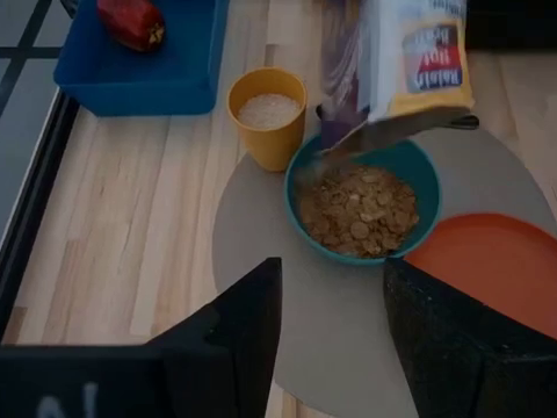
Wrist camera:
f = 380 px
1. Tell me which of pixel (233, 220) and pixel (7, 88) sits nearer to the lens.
Pixel (233, 220), by the look of it.
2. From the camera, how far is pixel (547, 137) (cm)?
Roughly 44.0 centimeters from the viewpoint.
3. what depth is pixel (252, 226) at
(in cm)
The camera is 42.7 centimeters from pixel (252, 226).
